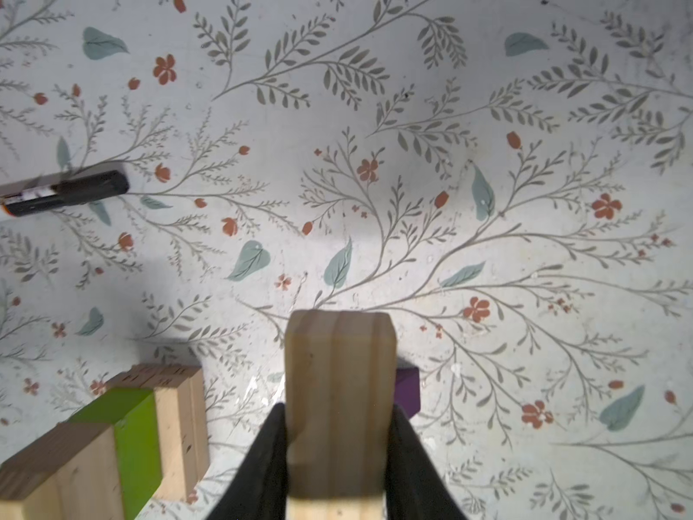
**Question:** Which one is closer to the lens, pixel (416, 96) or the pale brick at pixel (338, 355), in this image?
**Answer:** pale brick at pixel (338, 355)

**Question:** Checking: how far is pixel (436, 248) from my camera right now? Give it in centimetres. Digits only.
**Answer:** 18.4

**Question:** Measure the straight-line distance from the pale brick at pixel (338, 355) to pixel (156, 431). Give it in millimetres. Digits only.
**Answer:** 178

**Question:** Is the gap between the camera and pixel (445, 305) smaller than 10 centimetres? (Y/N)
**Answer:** N

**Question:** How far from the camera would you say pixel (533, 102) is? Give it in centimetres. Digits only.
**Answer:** 16.8

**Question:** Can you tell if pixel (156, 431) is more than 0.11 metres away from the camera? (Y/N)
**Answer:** Y

